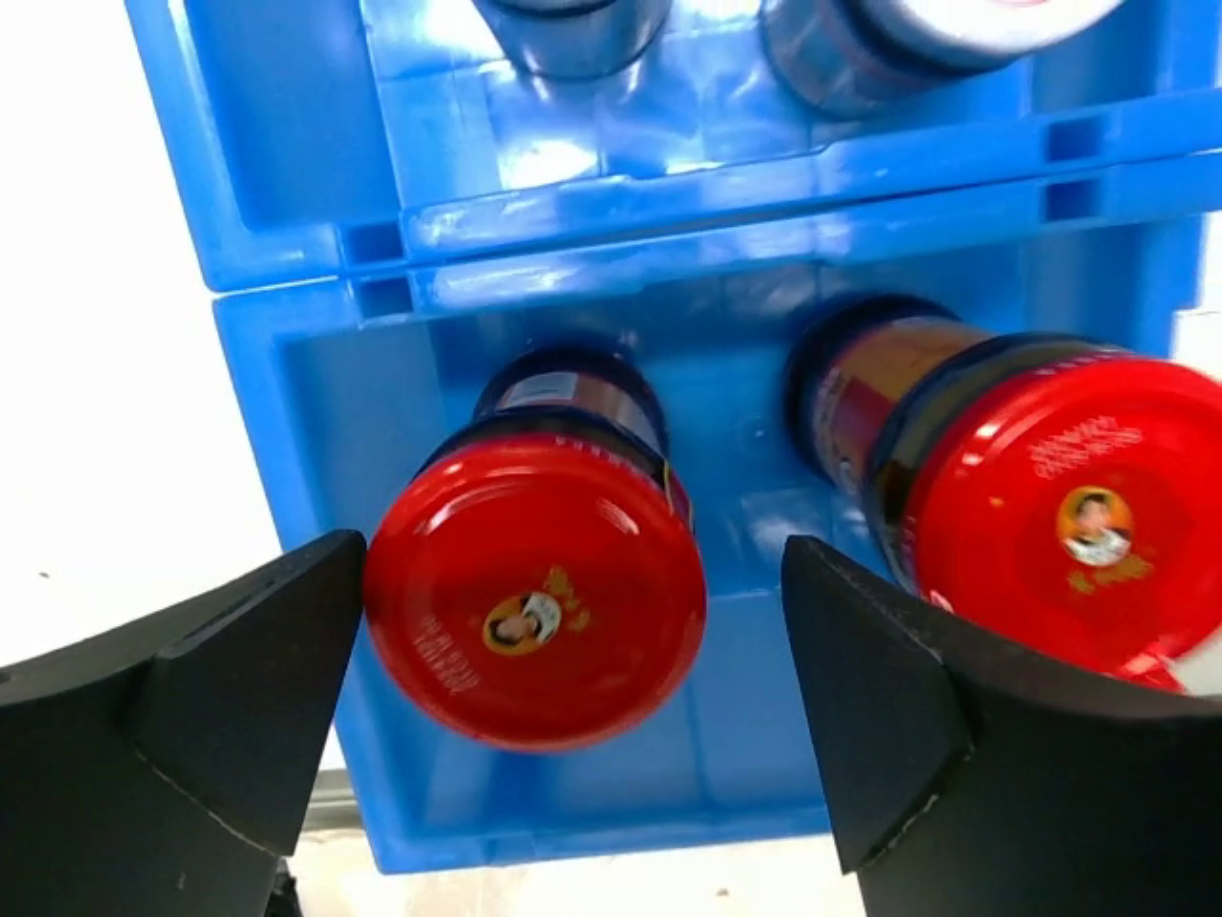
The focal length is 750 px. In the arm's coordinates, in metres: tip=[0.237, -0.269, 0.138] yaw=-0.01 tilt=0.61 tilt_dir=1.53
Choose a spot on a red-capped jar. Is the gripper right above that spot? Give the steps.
Red-capped jar: at (537, 577)
Where the gripper would land: (569, 550)
Error right in the picture ≈ -0.005 m
Error up in the picture ≈ 0.003 m
Picture right, in the arm's axes = (cos(yaw), sin(yaw)) = (cos(-0.01), sin(-0.01)) = (1.000, -0.010)
Picture up, in the arm's axes = (-sin(yaw), cos(yaw)) = (0.010, 1.000)
Move = error right × picture right + error up × picture up = -0.005 × (1.000, -0.010) + 0.003 × (0.010, 1.000) = (-0.005, 0.003) m
New position = tip + move = (0.237, -0.269) + (-0.005, 0.003) = (0.232, -0.266) m
Length of the move = √((-0.005)² + 0.003²) = 0.006 m
Lined up (within 0.02 m)? 0.006 < 0.02, so yes
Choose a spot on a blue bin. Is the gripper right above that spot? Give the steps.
Blue bin: at (358, 371)
Where the gripper would land: (569, 550)
Error right in the picture ≈ -0.057 m
Error up in the picture ≈ 0.027 m
Picture right, in the arm's axes = (cos(yaw), sin(yaw)) = (cos(-0.01), sin(-0.01)) = (1.000, -0.010)
Picture up, in the arm's axes = (-sin(yaw), cos(yaw)) = (0.010, 1.000)
Move = error right × picture right + error up × picture up = -0.057 × (1.000, -0.010) + 0.027 × (0.010, 1.000) = (-0.057, 0.028) m
New position = tip + move = (0.237, -0.269) + (-0.057, 0.028) = (0.180, -0.241) m
Length of the move = √((-0.057)² + 0.028²) = 0.064 m
Lined up (within 0.02 m)? 0.064 ≥ 0.02, so no
